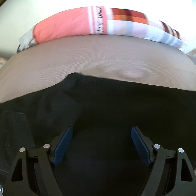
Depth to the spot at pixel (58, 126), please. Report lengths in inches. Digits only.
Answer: 4.8
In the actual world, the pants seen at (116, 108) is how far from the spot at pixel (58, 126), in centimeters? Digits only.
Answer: 9.0
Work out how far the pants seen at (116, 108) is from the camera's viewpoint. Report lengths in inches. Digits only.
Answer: 5.5
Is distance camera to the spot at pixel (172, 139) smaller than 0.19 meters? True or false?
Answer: true
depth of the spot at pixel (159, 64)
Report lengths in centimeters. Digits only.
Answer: 23.7
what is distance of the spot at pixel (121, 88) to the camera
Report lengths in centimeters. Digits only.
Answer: 16.1
